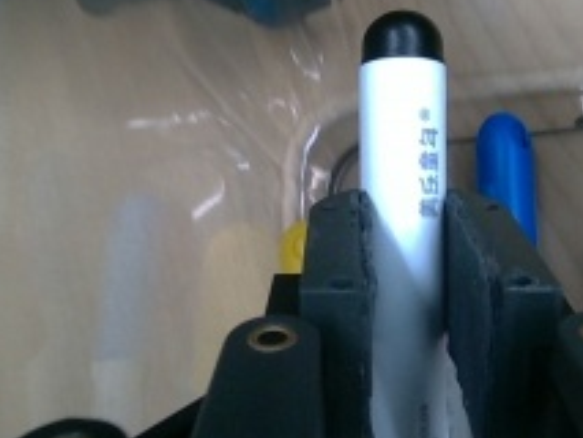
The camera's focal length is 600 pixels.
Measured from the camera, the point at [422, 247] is 3.7 inches away.
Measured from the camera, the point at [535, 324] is 2.7 inches away.
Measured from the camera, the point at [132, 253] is 7.8 inches away.
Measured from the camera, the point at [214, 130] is 7.8 inches away.
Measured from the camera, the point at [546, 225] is 6.8 inches away.
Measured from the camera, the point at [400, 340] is 3.6 inches away.
